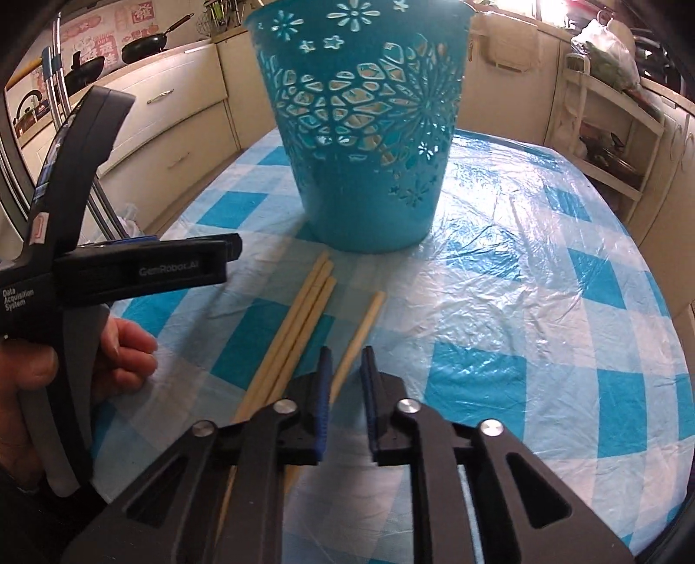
<question>Compared with the spot at column 459, row 501, is the spot at column 281, row 355 closer to the camera? Answer yes or no.</question>
<answer>no</answer>
<question>Where along the depth axis is the spot at column 517, row 329, counting from the camera (centimetres)?</question>
<answer>13.1 cm, roughly.</answer>
<question>How far away from the viewer does the spot at column 192, row 228 sit (centimetres)?</question>
<answer>Estimated at 21.7 cm.</answer>
<question>Which is farther away in this picture, the spot at column 395, row 102 or the spot at column 314, row 427?</question>
<answer>That would be the spot at column 395, row 102.</answer>
<question>How far from the camera would you say the spot at column 230, row 448 is (centimetres)?</question>
<answer>It's about 6.0 cm away.</answer>
<question>What's the distance between the spot at column 459, row 501 and the spot at column 314, row 427 (centimetres)?</question>
<answer>It comes to 4.6 cm.</answer>
